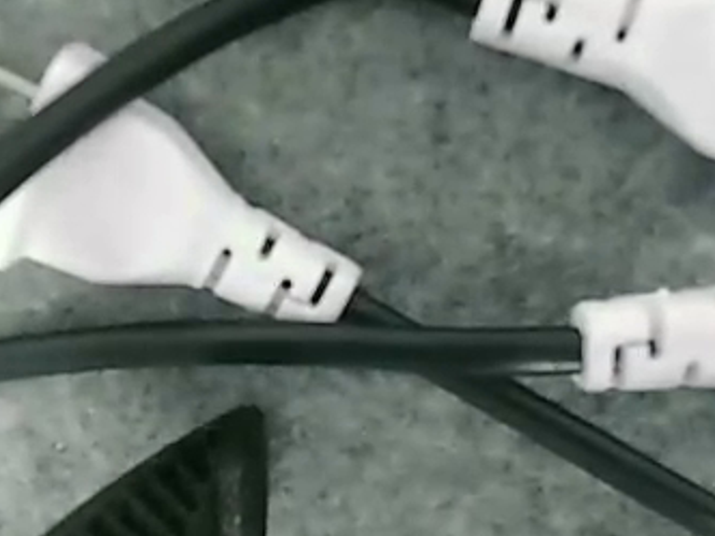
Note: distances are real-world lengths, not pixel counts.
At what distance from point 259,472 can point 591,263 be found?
46mm

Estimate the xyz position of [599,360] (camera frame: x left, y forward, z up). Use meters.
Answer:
(-0.025, 0.101, -0.010)

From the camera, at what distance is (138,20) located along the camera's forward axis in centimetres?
10.8

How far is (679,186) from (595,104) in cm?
1.3

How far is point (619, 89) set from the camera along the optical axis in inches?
4.24

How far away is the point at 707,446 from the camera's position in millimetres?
118

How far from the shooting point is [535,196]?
11.1 centimetres

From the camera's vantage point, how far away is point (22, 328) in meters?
0.118

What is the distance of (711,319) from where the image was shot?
0.328 ft

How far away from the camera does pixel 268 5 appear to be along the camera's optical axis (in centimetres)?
10.2

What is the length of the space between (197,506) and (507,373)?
37mm

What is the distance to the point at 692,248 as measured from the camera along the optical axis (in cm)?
11.2

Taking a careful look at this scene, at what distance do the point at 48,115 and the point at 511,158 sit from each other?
50 mm

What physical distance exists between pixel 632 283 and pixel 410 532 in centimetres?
4.2

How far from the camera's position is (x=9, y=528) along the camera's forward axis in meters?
0.125

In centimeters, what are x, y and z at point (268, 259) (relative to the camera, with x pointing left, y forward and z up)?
(1.0, 10.8, 0.1)

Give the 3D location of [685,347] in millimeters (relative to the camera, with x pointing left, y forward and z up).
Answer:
(-34, 100, -8)
